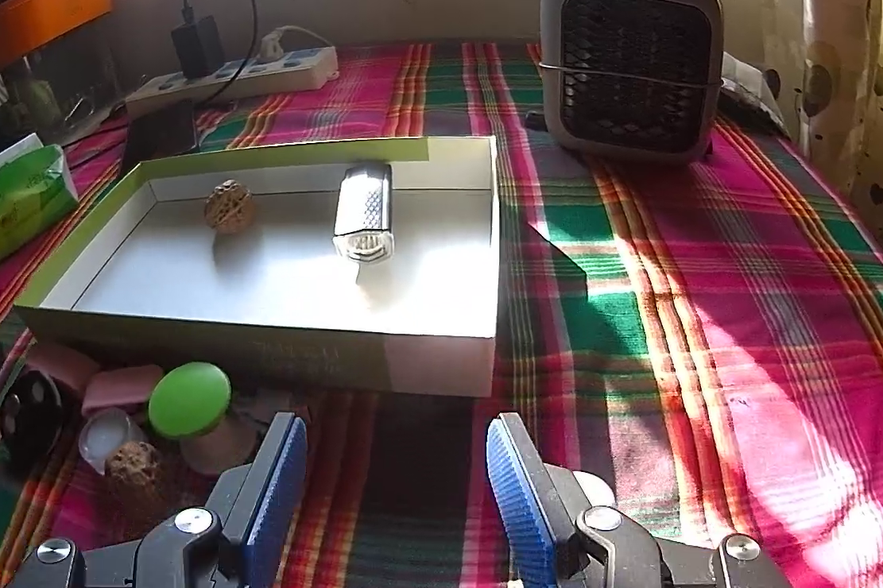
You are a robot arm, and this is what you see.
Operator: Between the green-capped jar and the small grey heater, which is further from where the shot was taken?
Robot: Of the small grey heater and the green-capped jar, the one sitting further away is the small grey heater.
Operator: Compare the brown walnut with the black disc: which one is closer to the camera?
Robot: Weighing the brown walnut against the black disc for camera distance, the nearer is the black disc.
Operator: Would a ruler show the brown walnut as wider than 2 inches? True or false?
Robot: False.
